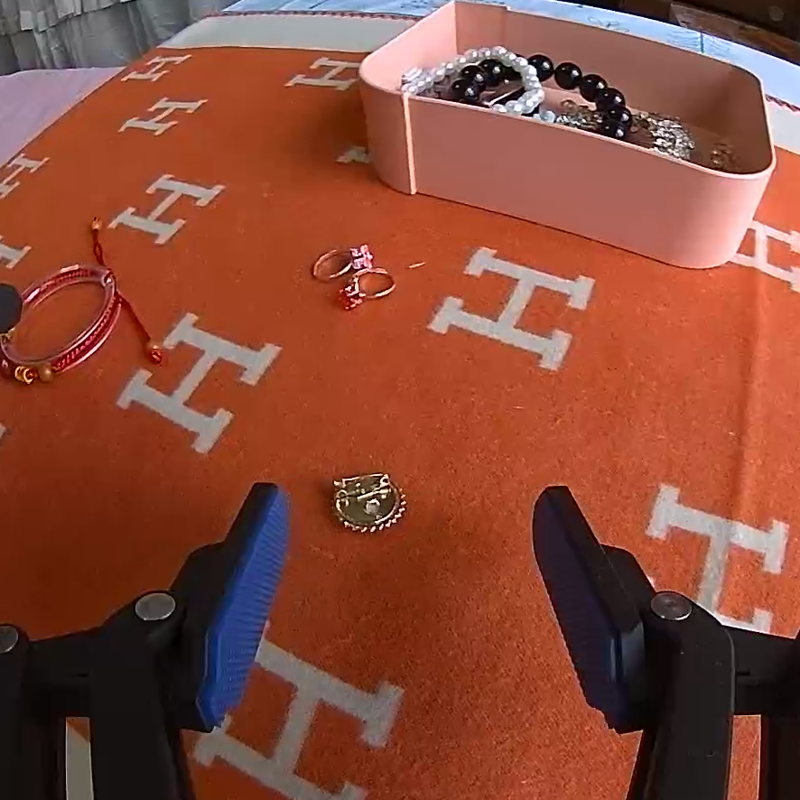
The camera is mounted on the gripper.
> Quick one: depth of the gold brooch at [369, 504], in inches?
~6 inches.
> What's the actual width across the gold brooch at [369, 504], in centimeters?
~2 centimeters.
